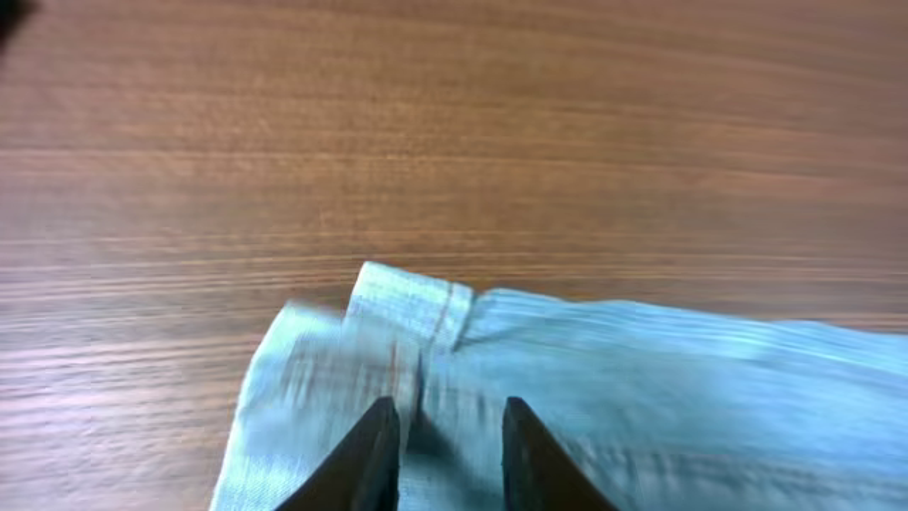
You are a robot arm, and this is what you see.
To line up with the denim, the gripper must shift right.
From the viewpoint of this photo, the denim is 6.2 inches away.
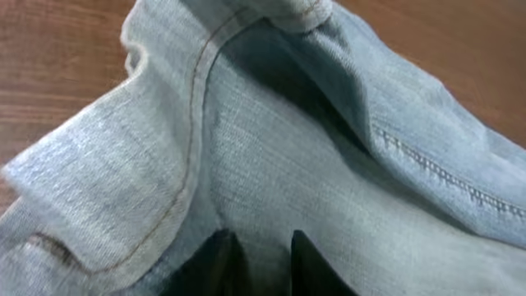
From the viewpoint of this photo, the denim is 5.1 inches away.
